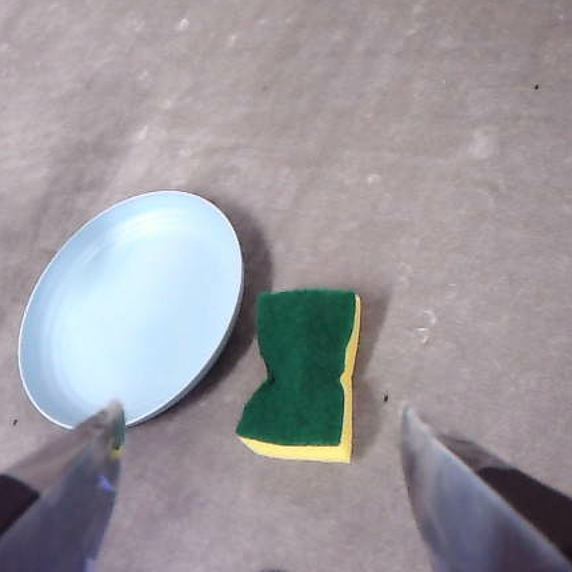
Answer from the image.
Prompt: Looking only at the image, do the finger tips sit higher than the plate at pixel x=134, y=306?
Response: No.

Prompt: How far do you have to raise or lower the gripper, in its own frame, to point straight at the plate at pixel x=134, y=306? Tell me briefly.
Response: The gripper should go 10.1 cm down.

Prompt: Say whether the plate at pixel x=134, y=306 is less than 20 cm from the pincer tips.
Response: no

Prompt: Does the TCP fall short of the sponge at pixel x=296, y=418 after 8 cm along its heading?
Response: yes

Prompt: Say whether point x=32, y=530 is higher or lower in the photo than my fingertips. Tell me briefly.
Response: Point x=32, y=530 is lower in the photo.

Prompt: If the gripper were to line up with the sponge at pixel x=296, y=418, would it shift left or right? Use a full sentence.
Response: Aligning the TCP with the sponge at pixel x=296, y=418 requires a shift to the right.

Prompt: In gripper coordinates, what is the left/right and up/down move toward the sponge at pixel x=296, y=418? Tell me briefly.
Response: Shift 1.9 cm right and 11.4 cm down.

